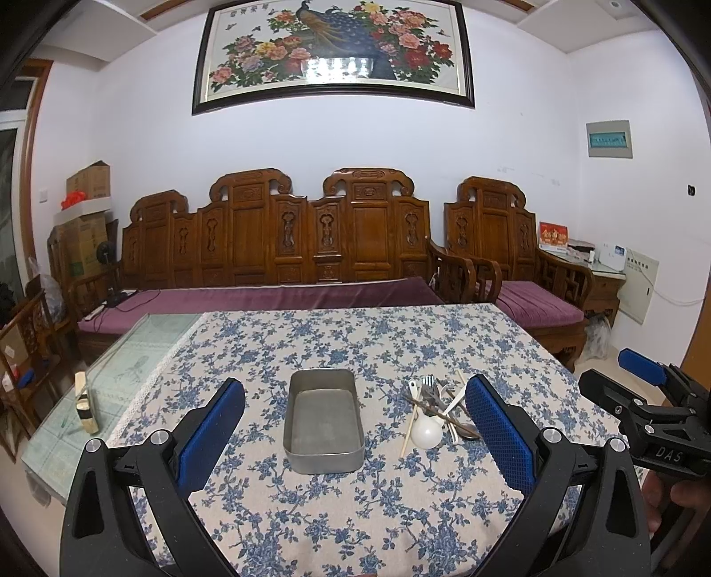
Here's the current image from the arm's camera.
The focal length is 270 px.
[request] How far would I have to move to get from the table seen at [133, 355] to the grey metal tray seen at [322, 418] in a straight line in m?
[reply] 0.63
[request] In this picture, how far from the camera is the carved wooden sofa seen at [289, 248] in m?
[reply] 1.51
[request] Checking: how far is the armchair seen at [525, 275] from the carved wooden sofa seen at [289, 248] in m?
[reply] 1.52
[request] I want to know how far the floral tablecloth seen at [356, 511] is from the point at [411, 345]. Give it in m.
[reply] 0.47
